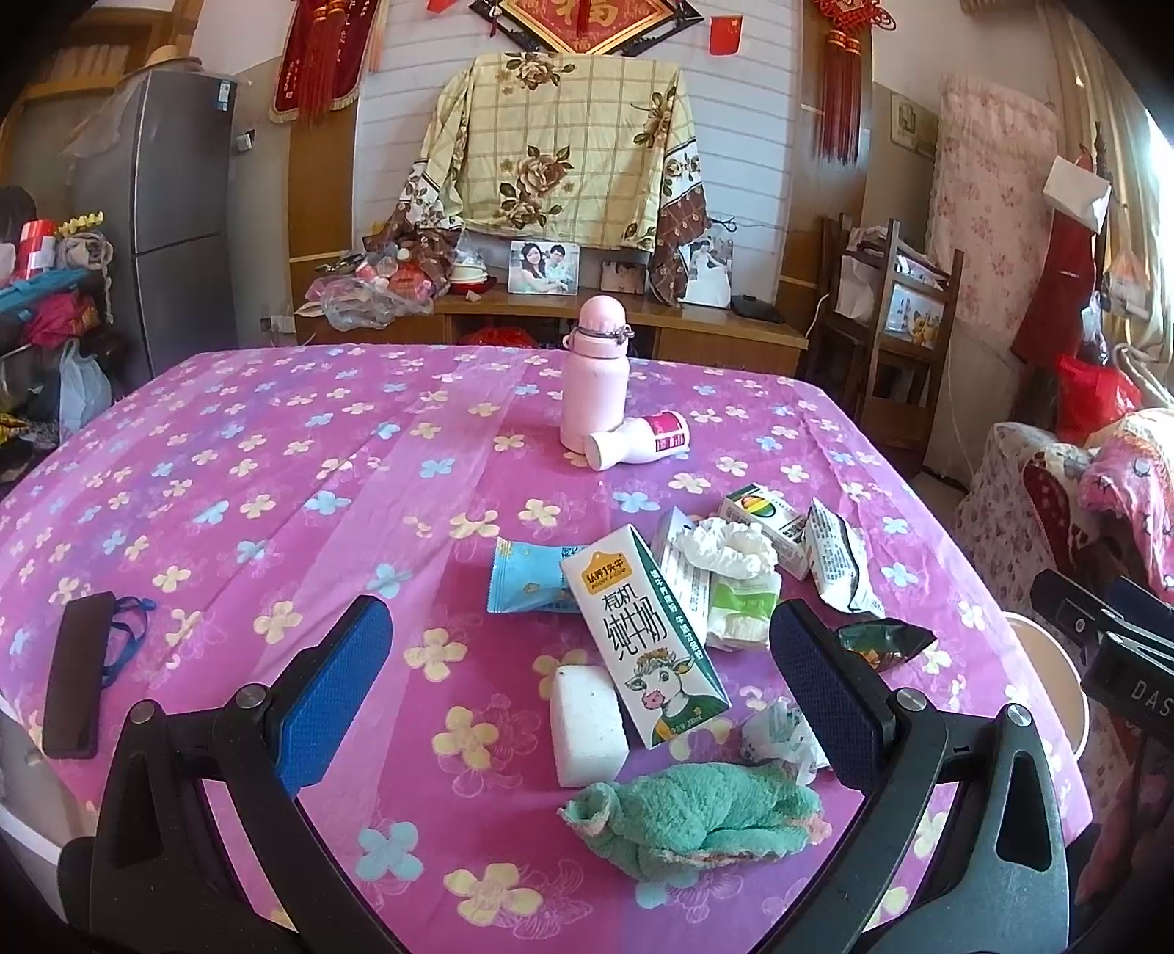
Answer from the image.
the pink bottle at (593, 376) span across: 6.7cm
the pink bottle at (593, 376) length: 14.6cm
the small white bottle at (650, 439) aperture needed: 4.8cm
depth reading for the green cloth at (679, 820): 14.6cm
the milk carton at (666, 680) width (real): 4.9cm
